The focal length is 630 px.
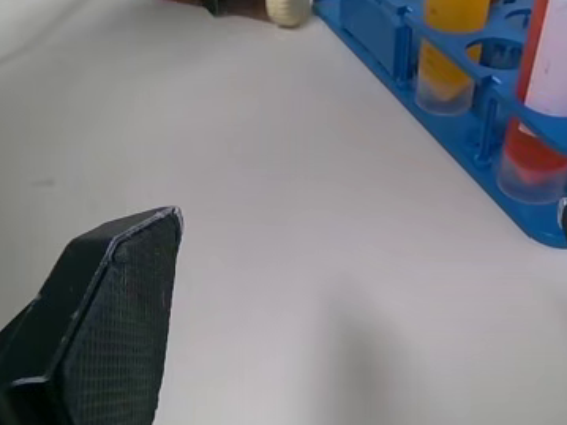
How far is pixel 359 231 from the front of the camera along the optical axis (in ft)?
0.754

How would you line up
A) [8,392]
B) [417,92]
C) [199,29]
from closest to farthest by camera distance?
[8,392] → [417,92] → [199,29]

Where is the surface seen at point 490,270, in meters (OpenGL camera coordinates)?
(0.072, -0.020, -0.212)

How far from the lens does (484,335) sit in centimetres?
19.0

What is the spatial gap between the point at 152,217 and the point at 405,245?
14.4 centimetres

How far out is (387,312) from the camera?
0.656ft

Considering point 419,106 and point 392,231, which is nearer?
point 392,231

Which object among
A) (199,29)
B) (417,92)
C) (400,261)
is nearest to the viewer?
(400,261)

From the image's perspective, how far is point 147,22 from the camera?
370mm

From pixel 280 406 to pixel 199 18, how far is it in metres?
0.266

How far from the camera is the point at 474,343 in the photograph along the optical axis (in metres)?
0.188

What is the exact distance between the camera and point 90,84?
0.321m

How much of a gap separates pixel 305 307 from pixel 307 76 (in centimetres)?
15.4

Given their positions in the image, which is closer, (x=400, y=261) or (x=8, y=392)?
(x=8, y=392)

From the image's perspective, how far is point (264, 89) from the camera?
1.022 feet

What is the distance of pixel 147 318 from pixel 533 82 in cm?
17.1

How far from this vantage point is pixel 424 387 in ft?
0.581

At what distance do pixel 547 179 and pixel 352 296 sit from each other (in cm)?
8.7

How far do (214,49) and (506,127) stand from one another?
0.574ft

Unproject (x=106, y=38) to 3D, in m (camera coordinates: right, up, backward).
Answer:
(-0.100, 0.098, -0.358)

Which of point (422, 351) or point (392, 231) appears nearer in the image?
point (422, 351)

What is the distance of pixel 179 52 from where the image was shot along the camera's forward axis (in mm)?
343

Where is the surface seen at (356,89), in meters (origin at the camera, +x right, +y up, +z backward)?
(0.036, 0.061, -0.308)
